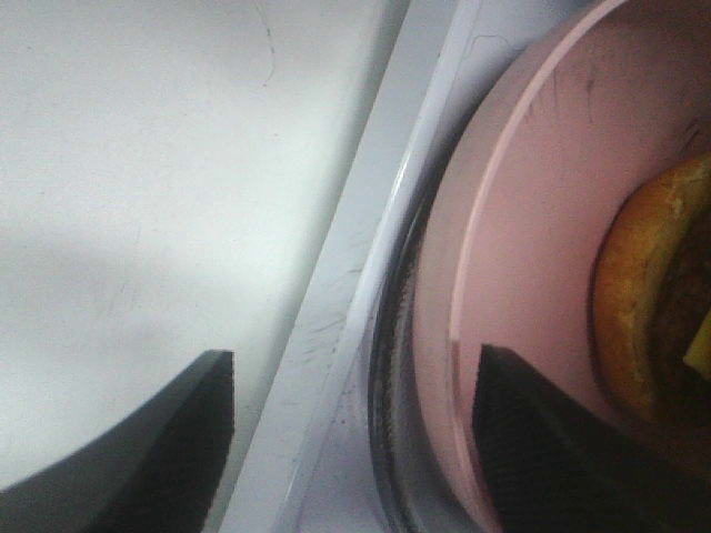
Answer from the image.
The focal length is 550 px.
[request] Work out how the tool tip must move in its own frame to touch the pink plate seen at (601, 106). (in m)
[reply] 0.092 right; 0.047 up; 0.105 forward
[request] Is the burger seen at (652, 269) leftward or rightward of the gripper?
[reply] right
[request] what's the forward distance to the burger seen at (652, 269) from the fingertips along the tool axis
(in m) Just the number.
[reply] 0.081
